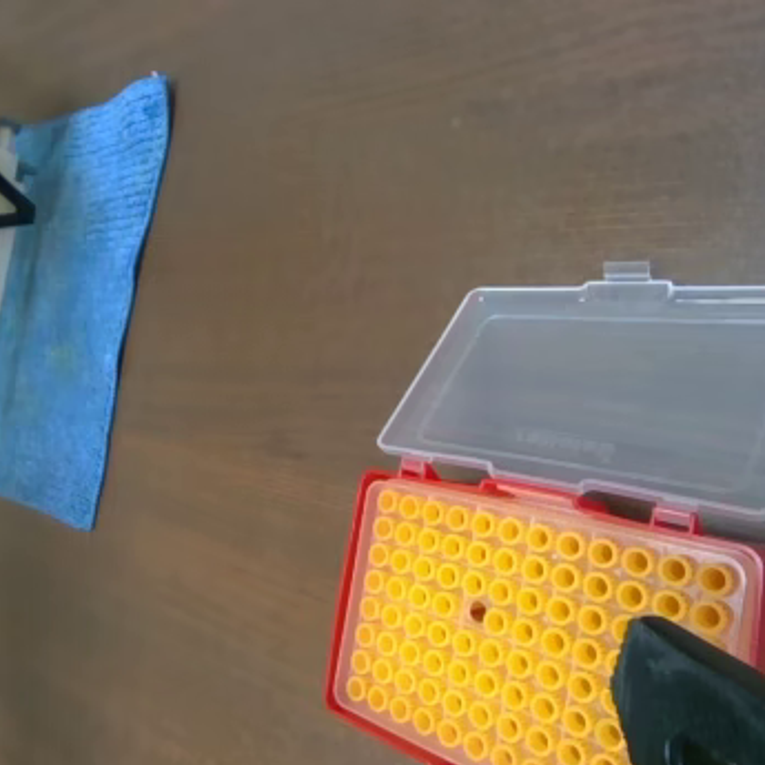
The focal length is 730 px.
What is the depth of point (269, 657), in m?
0.348
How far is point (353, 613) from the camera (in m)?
0.245
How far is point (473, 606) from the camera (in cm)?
21.8
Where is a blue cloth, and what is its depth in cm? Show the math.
Pixel: (89, 154)
Edge pixels: (22, 501), (98, 107)
Size in pixels = sqrt((98 - 22)^2 + (501 - 107)^2) = 401 px
Physical size ≈ 29.8 cm
Depth = focal length * physical size / size in pixels = 730 * 29.8 / 401 = 54.2 cm
